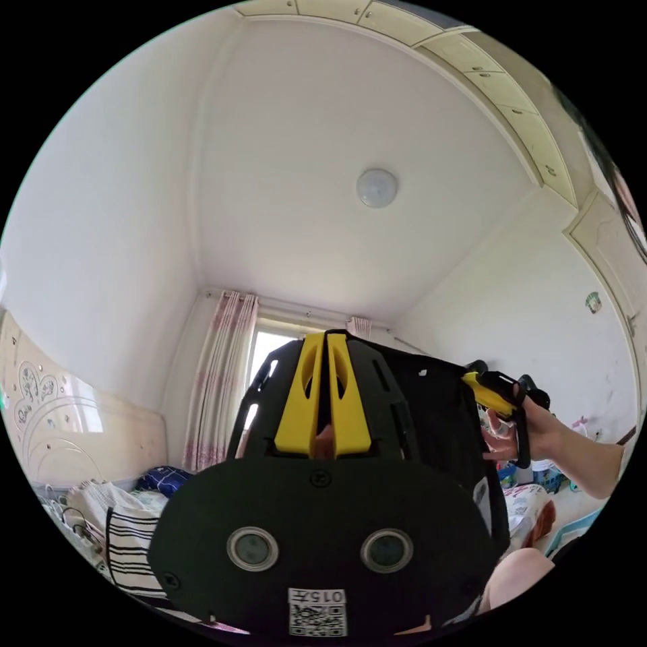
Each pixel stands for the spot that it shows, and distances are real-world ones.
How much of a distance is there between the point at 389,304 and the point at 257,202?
8.883 ft

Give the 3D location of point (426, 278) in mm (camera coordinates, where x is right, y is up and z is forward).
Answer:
(1672, 850, 2827)

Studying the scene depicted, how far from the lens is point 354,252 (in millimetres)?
2449

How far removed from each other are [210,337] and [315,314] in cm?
181.3

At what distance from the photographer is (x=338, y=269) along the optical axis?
270.9 centimetres

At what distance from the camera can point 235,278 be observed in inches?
108.53

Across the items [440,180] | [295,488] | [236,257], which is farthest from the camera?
[236,257]

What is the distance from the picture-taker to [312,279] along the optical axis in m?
2.843

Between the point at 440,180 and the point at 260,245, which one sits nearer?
the point at 440,180

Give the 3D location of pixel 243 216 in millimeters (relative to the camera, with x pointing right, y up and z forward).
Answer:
(-980, 1347, 1914)

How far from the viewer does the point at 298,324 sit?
323.1 cm

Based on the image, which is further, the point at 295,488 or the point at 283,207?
the point at 283,207

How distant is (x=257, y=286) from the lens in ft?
9.572

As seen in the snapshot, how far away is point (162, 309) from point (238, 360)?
1212 millimetres

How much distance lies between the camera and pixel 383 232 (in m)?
2.178

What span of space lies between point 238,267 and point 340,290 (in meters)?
1.628

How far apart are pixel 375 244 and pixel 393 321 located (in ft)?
6.484

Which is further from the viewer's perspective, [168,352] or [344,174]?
[168,352]

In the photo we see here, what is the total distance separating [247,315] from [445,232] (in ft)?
10.379

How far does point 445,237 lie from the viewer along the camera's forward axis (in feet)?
7.048

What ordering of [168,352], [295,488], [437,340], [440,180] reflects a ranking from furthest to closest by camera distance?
[437,340] → [168,352] → [440,180] → [295,488]

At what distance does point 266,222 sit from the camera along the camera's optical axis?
2.023 metres

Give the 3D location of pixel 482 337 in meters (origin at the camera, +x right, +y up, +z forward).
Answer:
(2.212, -0.112, 2.125)
